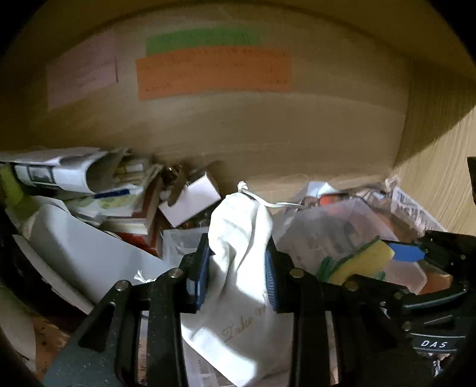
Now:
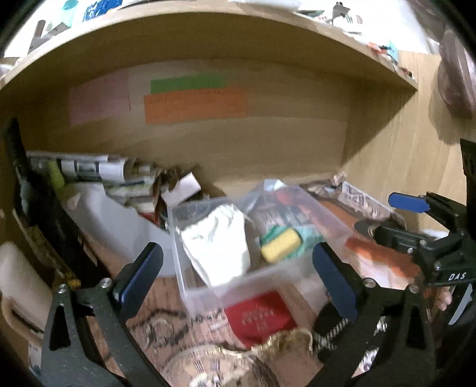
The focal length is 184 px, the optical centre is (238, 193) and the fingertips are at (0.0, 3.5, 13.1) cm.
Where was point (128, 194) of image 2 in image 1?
[101, 213]
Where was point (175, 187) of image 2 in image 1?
[180, 196]
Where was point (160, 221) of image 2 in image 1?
[158, 245]
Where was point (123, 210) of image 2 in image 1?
[97, 234]
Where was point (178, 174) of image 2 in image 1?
[186, 175]
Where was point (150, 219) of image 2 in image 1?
[143, 245]
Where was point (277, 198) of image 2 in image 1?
[323, 210]
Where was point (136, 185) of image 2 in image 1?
[115, 196]
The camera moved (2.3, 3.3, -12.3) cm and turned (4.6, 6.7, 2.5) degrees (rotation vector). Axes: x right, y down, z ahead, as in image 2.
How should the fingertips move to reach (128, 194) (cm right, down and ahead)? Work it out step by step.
Same point in image 1: (101, 213)
Lens distortion: too large to triangulate
Depth ≈ 24.4 cm
Right of the camera ≈ -16.8 cm
Down from the camera ≈ 0.3 cm
From the fingertips = (right, down, depth) - fingertips = (-16.8, 0.3, 24.4) - (0.0, 3.5, 13.1) = (-16.8, -3.2, 11.3) cm
Is that point where the fingertips would close? no
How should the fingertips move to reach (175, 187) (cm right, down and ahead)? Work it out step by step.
Same point in image 1: (180, 196)
Lens distortion: small
With the camera's turn undone = (180, 196) rotated by (-4.6, -6.7, -2.5) degrees = (155, 214)
Shift in y = 214 - 187 = 27 px
Pixels from centre = 214 - 193 = 21 px
Depth = (focal length · move down - pixels from centre · move ahead) / shift = (184 · 3.3 - 21 · (-12.3)) / 27 = (607.2 - (-258.3)) / 27 = 865.5 / 27 = 32.1 cm
Right of the camera ≈ -11.5 cm
Down from the camera ≈ -0.9 cm
From the fingertips = (right, down, depth) - fingertips = (-11.5, -0.9, 32.1) - (0.0, 3.5, 13.1) = (-11.5, -4.4, 19.0) cm
Is that point where the fingertips would close? no
